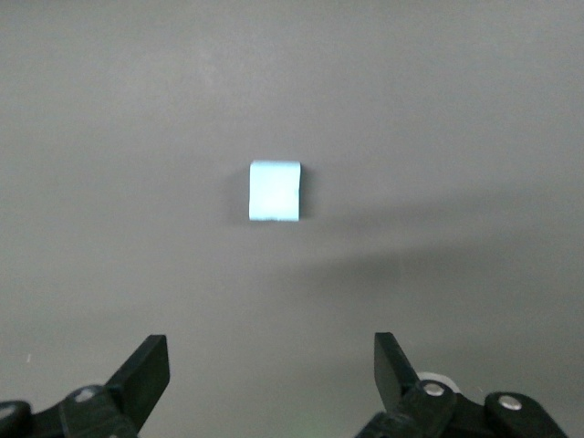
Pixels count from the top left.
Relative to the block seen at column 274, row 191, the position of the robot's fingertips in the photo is lower.
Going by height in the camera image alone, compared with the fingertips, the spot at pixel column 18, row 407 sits lower.
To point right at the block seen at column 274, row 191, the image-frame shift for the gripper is up.
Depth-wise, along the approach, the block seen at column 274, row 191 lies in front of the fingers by 256 millimetres.
